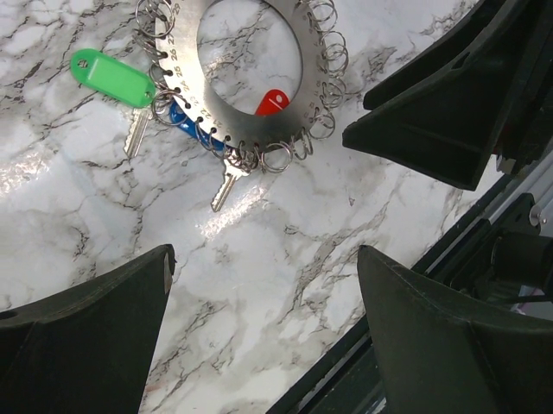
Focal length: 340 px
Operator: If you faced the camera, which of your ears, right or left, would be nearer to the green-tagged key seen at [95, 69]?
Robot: Right
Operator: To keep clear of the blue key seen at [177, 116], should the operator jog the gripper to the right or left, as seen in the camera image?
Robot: Right
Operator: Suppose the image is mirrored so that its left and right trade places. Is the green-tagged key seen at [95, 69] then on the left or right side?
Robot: Right
